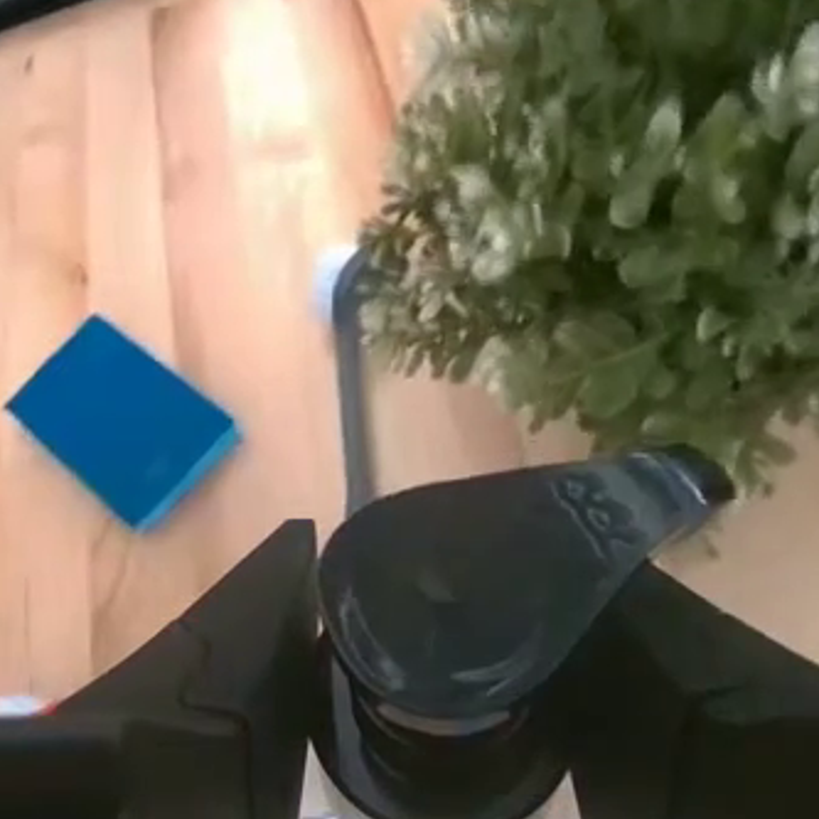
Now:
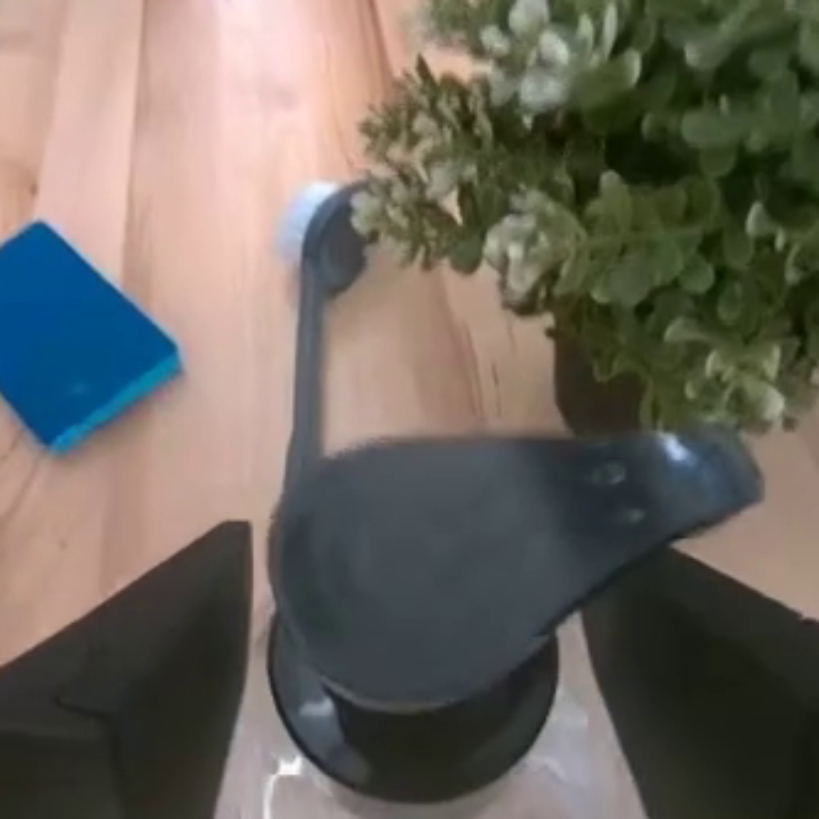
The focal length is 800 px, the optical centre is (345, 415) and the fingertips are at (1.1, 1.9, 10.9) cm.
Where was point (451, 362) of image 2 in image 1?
[487, 409]
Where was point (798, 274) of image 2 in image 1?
[749, 368]
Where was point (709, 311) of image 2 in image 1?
[679, 403]
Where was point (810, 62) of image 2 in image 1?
[719, 217]
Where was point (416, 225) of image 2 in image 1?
[418, 339]
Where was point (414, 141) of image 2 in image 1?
[407, 250]
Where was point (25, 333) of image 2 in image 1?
[99, 425]
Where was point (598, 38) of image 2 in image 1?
[530, 221]
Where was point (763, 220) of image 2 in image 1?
[713, 322]
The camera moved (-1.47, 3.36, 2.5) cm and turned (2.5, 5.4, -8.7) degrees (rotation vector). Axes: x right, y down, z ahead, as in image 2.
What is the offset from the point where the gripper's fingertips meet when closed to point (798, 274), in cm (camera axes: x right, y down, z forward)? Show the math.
In image 1: (749, 368)
Lens distortion: small
Without the rotation = (749, 368) rotated by (-2.5, -5.4, 8.7) degrees = (658, 458)
Disparity in y = 458 - 274 = 184 px
Pixels from centre = 458 - 415 = 43 px
Depth = (focal length · move down - pixels from centre · move ahead) / disparity = (800 · 3.36 - 43 · 2.5) / 184 = (2688 - 107.5) / 184 = 2580.5 / 184 = 14.0 cm
Right of the camera = (x - centre x) · depth / focal length = (798 - 345) · 14.0 / 800 = 7.9 cm
Down from the camera = (y - centre y) · depth / focal length = (274 - 415) · 14.0 / 800 = -2.5 cm
Offset = (right, down, depth) - fingertips = (7.9, -2.5, 14.0) - (1.1, 1.9, 10.9) = (6.8, -4.4, 3.1) cm
Between the fingers? no
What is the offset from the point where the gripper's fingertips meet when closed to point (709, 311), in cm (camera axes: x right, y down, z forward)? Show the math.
In image 1: (679, 403)
Lens distortion: small
Without the rotation = (679, 403) rotated by (-2.5, -5.4, 8.7) degrees = (590, 481)
Disparity in y = 481 - 311 = 170 px
Pixels from centre = 481 - 415 = 66 px
Depth = (focal length · move down - pixels from centre · move ahead) / disparity = (800 · 3.36 - 66 · 2.5) / 170 = (2688 - 165) / 170 = 2523 / 170 = 14.8 cm
Right of the camera = (x - centre x) · depth / focal length = (709 - 345) · 14.8 / 800 = 6.7 cm
Down from the camera = (y - centre y) · depth / focal length = (311 - 415) · 14.8 / 800 = -1.9 cm
Offset = (right, down, depth) - fingertips = (6.7, -1.9, 14.8) - (1.1, 1.9, 10.9) = (5.6, -3.8, 3.9) cm
Between the fingers? no
